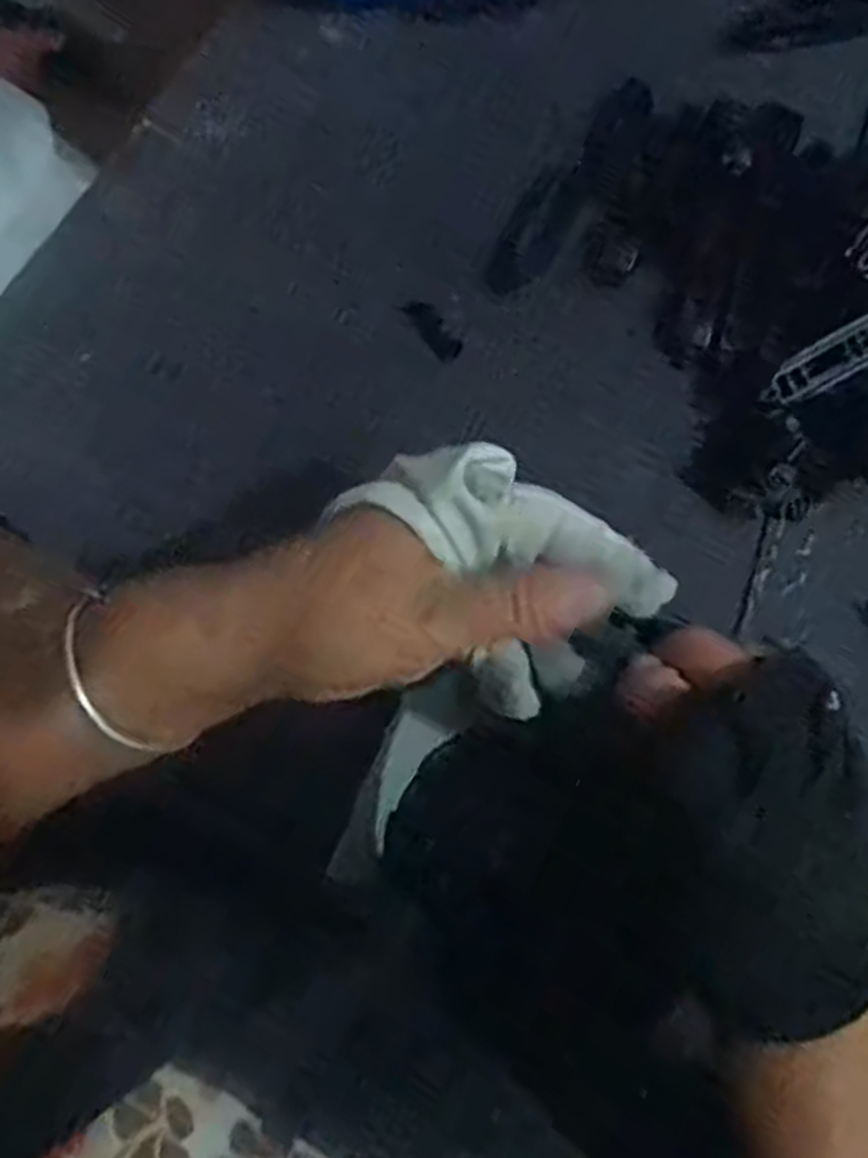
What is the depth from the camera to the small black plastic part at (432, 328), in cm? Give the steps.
Opposite edges: (407, 302), (457, 359)
Real size parallel to the image plane ≈ 3.7 cm
Apparent size = sqrt((457 - 407)^2 + (359 - 302)^2) = 76 px
Focal length ≈ 920 px
Distance = focal length * real size / apparent size = 920 * 3.7 / 76 = 44.8 cm
